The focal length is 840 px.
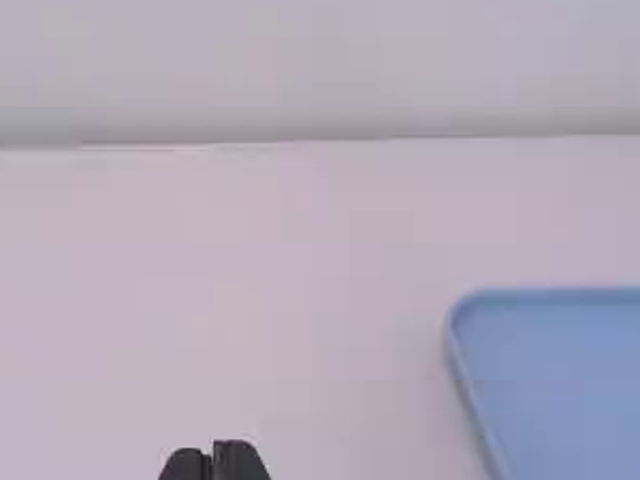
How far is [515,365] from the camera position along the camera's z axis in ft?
1.321

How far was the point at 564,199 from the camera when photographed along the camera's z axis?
1.741ft

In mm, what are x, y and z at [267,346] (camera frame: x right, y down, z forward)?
(-26, 50, 404)

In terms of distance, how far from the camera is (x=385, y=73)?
589 millimetres

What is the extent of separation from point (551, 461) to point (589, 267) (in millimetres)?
147

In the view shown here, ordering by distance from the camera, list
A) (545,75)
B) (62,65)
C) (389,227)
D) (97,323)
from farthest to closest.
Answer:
(545,75), (62,65), (389,227), (97,323)

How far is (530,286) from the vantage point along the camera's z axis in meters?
0.453

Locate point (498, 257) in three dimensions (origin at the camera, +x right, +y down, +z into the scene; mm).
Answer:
(96, 9, 475)

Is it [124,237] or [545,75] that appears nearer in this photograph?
[124,237]

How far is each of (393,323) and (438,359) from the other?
31mm

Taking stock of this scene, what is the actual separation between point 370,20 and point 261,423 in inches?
12.18

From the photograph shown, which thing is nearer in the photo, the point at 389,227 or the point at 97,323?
the point at 97,323

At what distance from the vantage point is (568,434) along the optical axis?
37.0 centimetres

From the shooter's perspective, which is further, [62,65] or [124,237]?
[62,65]

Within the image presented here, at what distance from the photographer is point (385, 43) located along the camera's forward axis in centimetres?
57.7

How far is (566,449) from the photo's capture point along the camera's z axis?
36.4 cm

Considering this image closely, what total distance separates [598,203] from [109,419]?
0.323m

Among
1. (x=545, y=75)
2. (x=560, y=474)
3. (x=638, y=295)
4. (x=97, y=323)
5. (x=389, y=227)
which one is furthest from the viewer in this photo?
(x=545, y=75)

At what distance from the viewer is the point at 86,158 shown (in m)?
0.541

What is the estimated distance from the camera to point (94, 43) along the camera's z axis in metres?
0.545

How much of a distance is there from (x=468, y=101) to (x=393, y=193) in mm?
127

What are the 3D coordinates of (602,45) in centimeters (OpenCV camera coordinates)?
(19.5, -13.6, 60.2)

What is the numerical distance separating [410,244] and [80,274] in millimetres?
184
